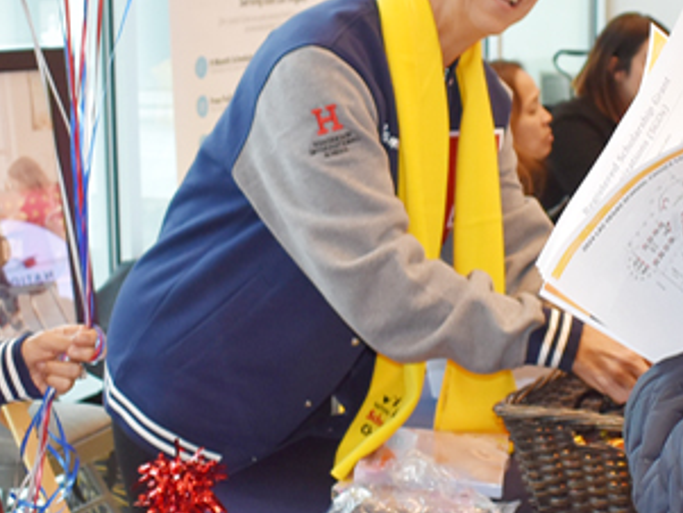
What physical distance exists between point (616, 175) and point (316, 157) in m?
0.50

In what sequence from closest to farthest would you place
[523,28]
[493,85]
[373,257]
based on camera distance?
[373,257] → [493,85] → [523,28]

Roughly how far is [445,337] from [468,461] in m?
0.17

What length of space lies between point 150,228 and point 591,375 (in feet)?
7.04

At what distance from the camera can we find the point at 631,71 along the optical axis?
12.9 feet

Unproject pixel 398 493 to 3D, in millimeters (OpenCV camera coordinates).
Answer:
(69, 290, 1640)

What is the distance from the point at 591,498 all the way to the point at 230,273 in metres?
0.62

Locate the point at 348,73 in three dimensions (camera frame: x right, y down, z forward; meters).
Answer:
(0.01, -0.25, 1.79)

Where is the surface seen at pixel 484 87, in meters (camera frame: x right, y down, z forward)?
(0.23, -0.27, 2.12)

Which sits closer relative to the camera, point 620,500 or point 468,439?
point 620,500

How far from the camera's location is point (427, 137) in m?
1.96

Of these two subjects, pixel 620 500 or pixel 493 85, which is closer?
pixel 620 500

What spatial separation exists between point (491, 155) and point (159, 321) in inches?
22.9

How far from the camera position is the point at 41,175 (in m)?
2.74

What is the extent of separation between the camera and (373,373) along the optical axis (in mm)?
1919

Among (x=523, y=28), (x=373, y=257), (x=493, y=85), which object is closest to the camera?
(x=373, y=257)

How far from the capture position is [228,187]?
1880mm

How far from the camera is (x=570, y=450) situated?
4.94 feet

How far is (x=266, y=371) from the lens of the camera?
1.84 meters

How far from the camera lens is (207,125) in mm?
3503

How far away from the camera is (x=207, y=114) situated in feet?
11.4

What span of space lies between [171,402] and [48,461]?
42cm
